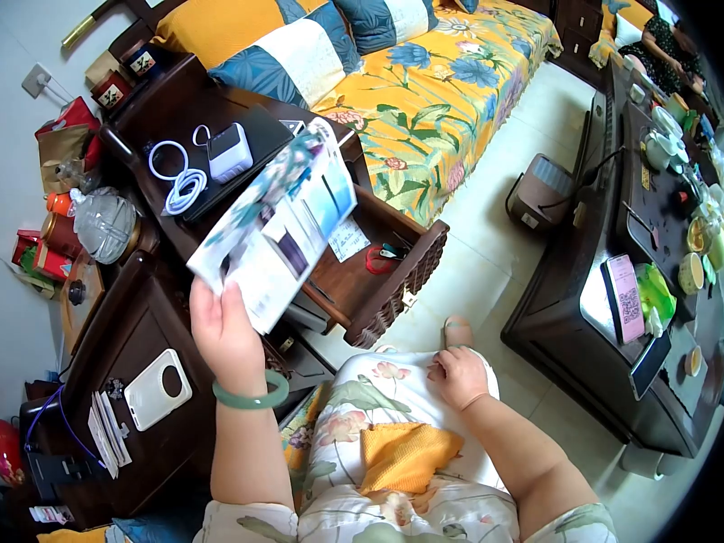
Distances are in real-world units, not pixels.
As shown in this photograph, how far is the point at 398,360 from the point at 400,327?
17.27 inches

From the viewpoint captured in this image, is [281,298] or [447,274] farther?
[447,274]

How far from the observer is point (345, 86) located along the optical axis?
785 mm

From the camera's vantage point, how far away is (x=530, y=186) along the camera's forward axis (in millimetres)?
819

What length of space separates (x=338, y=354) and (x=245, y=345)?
0.812 m

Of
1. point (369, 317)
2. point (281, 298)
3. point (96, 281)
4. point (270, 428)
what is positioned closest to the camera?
point (270, 428)

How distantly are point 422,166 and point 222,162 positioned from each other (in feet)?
1.570

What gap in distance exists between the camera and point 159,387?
0.307 m

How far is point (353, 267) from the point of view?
490 mm

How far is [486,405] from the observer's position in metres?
0.334

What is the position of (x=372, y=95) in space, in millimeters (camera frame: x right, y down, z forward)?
(47, -552, 752)

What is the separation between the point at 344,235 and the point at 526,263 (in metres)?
0.786

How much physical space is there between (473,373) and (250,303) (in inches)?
13.23

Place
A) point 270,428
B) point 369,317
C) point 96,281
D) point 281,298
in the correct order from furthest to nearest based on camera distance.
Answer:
1. point 96,281
2. point 369,317
3. point 281,298
4. point 270,428

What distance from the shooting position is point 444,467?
0.359 m

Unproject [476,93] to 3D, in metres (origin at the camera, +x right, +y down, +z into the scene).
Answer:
(0.383, -0.552, 0.698)

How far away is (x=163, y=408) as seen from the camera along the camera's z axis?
0.976 feet

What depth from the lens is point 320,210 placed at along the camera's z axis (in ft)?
1.016

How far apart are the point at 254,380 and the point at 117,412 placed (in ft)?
1.282

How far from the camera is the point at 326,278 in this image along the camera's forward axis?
19.39 inches

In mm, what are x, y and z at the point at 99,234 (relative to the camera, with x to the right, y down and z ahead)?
(-475, -63, 334)

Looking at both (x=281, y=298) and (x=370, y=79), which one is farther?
(x=370, y=79)
